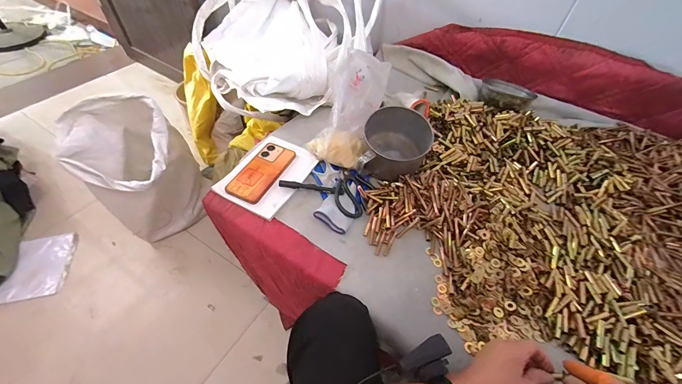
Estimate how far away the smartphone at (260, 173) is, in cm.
67.2
